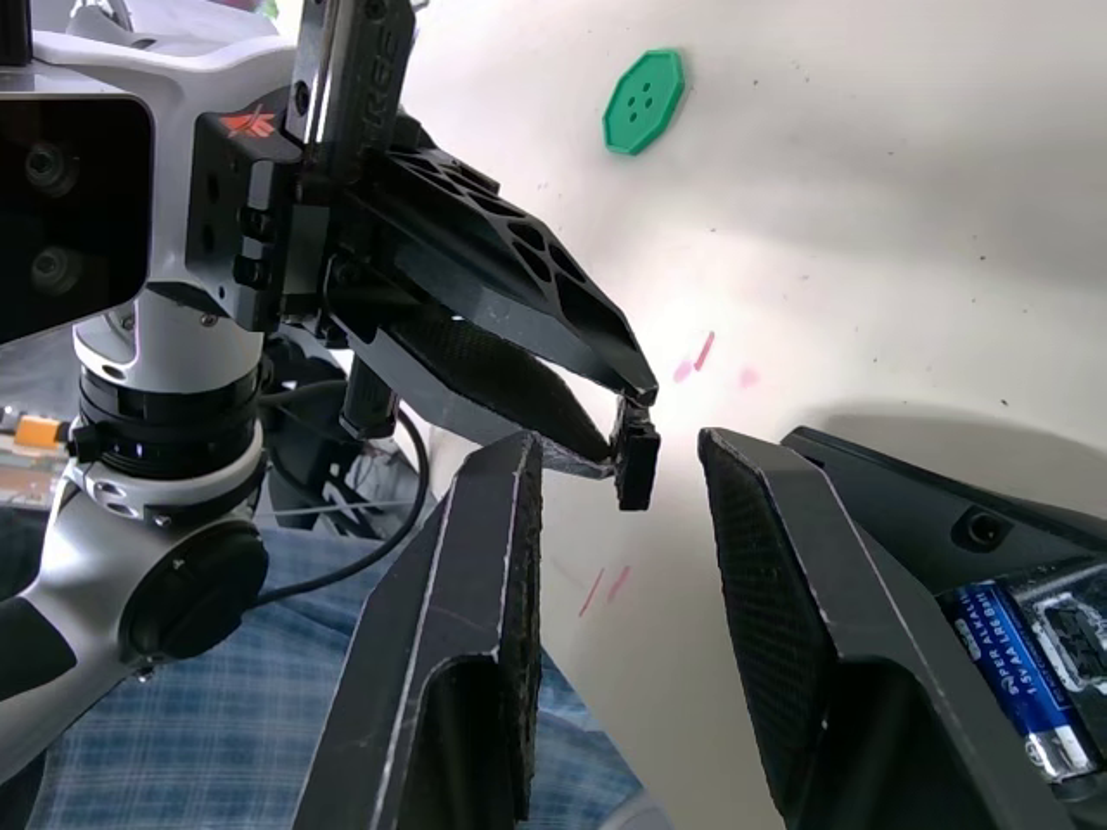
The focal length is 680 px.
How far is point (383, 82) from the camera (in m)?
0.12
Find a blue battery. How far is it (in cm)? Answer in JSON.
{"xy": [1021, 664], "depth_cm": 12.8}
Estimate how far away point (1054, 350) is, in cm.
15.4
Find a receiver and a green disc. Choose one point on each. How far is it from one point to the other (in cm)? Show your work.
Receiver: at (635, 464), depth ≈ 10.7 cm
Green disc: at (644, 102), depth ≈ 28.8 cm
Difference across the image ≈ 14.2 cm
Depth difference = 28.8 - 10.7 = 18.1 cm
Distance = √(difference across the image² + depth difference²) = √(14.2² + 18.1²) = 23.0 cm
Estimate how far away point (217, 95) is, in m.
0.14
